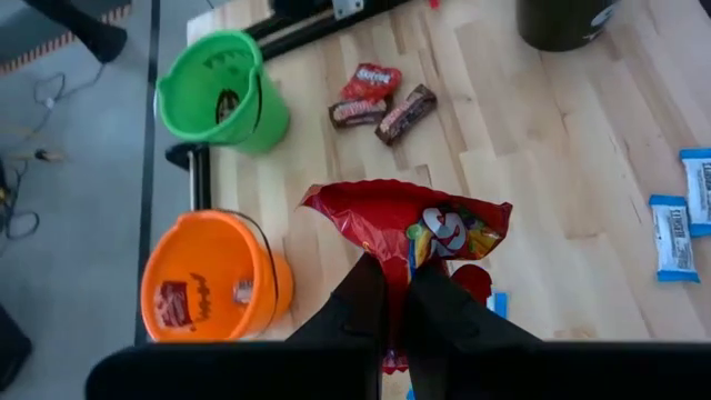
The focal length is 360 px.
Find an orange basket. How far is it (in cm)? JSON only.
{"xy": [218, 281], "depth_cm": 51.4}
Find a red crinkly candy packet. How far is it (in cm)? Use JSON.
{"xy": [413, 223], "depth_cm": 9.1}
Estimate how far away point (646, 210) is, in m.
0.393
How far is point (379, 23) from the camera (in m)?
0.581
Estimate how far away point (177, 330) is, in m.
0.430
